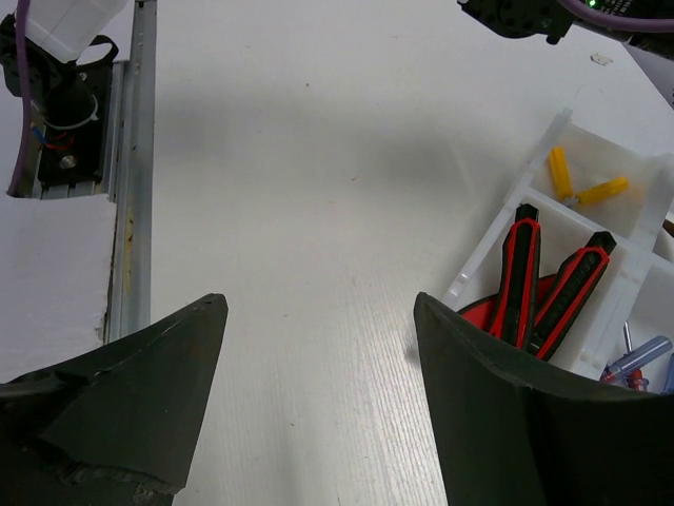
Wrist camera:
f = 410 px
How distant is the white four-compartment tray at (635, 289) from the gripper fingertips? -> Estimated at 12.8 in.
